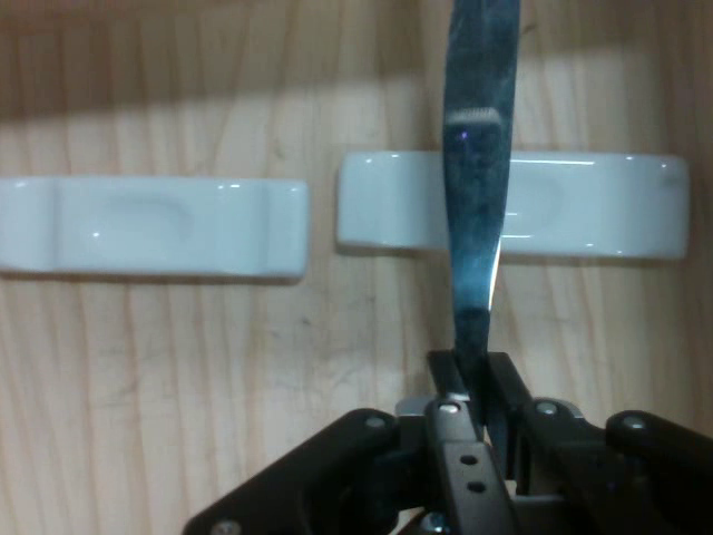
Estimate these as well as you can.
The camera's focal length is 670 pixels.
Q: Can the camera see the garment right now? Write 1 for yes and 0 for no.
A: 0
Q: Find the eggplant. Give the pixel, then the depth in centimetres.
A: The camera can't see the eggplant from here.
Q: Is the camera more than 9 cm away from the knife? Write 1 for yes and 0 for no.
A: 1
